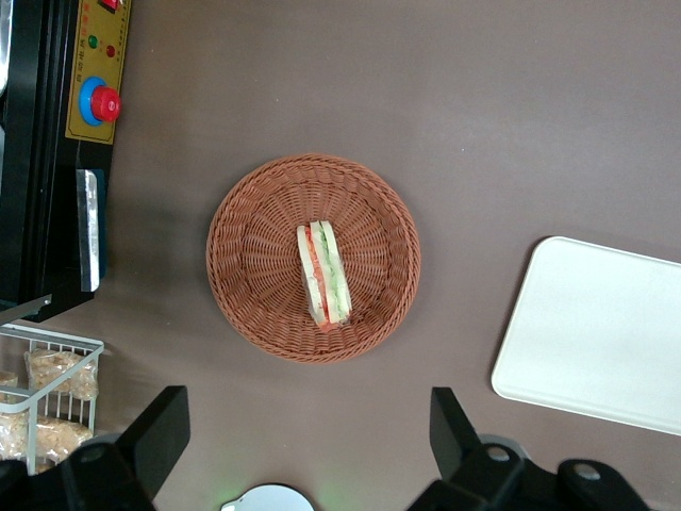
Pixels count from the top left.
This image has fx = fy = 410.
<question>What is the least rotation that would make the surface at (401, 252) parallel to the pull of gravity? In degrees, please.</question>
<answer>27</answer>
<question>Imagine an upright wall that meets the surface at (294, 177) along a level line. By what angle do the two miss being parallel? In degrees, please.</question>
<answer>37</answer>
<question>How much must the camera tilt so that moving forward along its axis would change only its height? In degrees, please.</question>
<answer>13</answer>
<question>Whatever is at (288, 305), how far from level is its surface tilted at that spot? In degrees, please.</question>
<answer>2</answer>
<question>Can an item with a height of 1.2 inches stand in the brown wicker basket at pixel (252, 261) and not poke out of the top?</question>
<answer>yes</answer>
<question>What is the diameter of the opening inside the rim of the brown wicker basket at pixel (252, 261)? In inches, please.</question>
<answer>10.8</answer>
